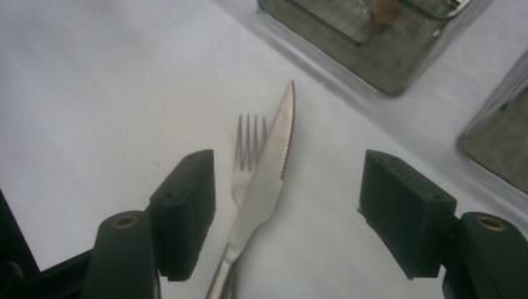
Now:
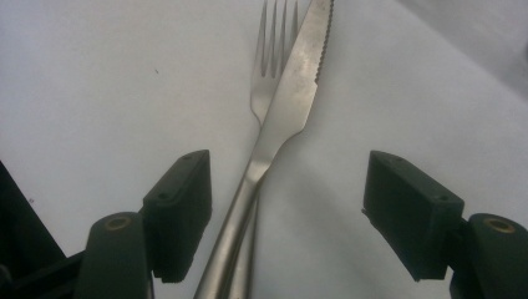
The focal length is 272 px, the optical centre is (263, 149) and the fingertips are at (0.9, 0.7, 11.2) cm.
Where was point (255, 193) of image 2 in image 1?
[233, 269]
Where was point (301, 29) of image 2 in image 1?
[269, 135]
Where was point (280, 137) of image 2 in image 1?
[252, 225]
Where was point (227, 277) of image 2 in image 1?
out of view
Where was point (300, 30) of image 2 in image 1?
[268, 136]
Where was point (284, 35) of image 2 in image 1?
[256, 140]
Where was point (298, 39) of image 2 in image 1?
[266, 143]
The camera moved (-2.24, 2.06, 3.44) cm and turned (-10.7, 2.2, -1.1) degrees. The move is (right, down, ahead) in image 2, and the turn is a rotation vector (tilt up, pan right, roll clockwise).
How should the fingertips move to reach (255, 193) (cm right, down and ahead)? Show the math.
Match in image 1: (233, 269)
Lens distortion: small
With the camera's turn undone = (233, 269) rotated by (10.7, -2.2, 1.1) degrees = (223, 212)
Disparity in x = 223 - 255 = -32 px
Pixels from centre = 223 - 263 = -40 px
Depth = (focal length * move right - pixels from centre * move ahead) / disparity = (272 * (-2.24) - (-40) * 3.44) / (-32) = (-609.28 - (-137.6)) / (-32) = -471.68 / (-32) = 14.7 cm
Right of the camera = (x - centre x) * depth / focal length = (255 - 263) * 14.7 / 272 = -0.4 cm
Down from the camera = (y - centre y) * depth / focal length = (193 - 149) * 14.7 / 272 = 2.4 cm
Offset = (right, down, depth) - fingertips = (-0.4, 2.4, 14.7) - (0.9, 0.7, 11.2) = (-1.3, 1.7, 3.5) cm
Would the fingertips close on that exact spot? no
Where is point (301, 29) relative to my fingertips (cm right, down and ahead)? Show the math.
Match in image 1: (269, 135)
Lens distortion: small
With the camera's turn undone = (269, 135) rotated by (10.7, -2.2, 1.1) degrees = (259, 83)
Disparity in y = 83 - 29 = 54 px
Pixels from centre = 83 - 149 = -66 px
Depth = (focal length * move down - pixels from centre * move ahead) / disparity = (272 * 2.06 - (-66) * 3.44) / 54 = (560.32 - (-227.04)) / 54 = 787.36 / 54 = 14.6 cm
Right of the camera = (x - centre x) * depth / focal length = (301 - 263) * 14.6 / 272 = 2.0 cm
Down from the camera = (y - centre y) * depth / focal length = (29 - 149) * 14.6 / 272 = -6.4 cm
Offset = (right, down, depth) - fingertips = (2.0, -6.4, 14.6) - (0.9, 0.7, 11.2) = (1.1, -7.1, 3.4) cm
Would the fingertips close on that exact spot? no
